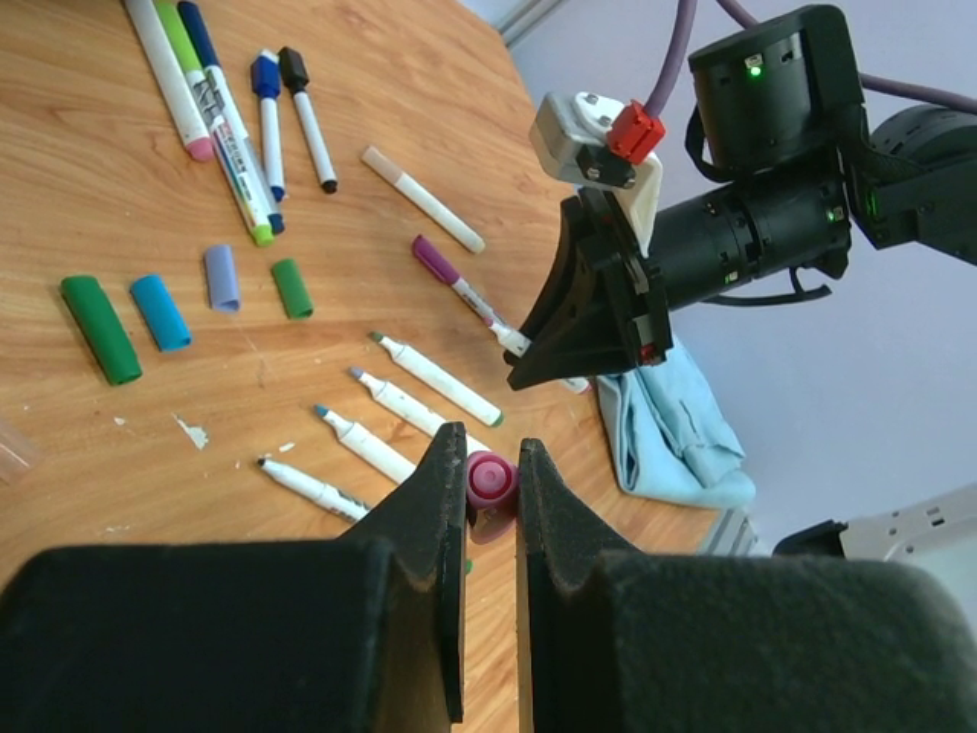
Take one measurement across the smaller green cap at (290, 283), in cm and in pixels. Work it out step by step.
Physical size ≈ 3.2 cm
Opposite edges: (282, 260), (303, 317)
Size in the image = √((303 − 282)² + (317 − 260)²) = 61 px
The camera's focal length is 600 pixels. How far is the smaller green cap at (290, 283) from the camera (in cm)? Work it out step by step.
Depth = focal length × physical size ÷ size in the image = 600 × 3.2 ÷ 61 = 31.5 cm
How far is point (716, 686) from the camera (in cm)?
3.0
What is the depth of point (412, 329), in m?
0.383
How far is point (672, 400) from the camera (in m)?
0.630
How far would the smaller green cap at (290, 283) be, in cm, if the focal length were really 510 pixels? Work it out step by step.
Depth = focal length × physical size ÷ size in the image = 510 × 3.2 ÷ 61 = 26.8 cm
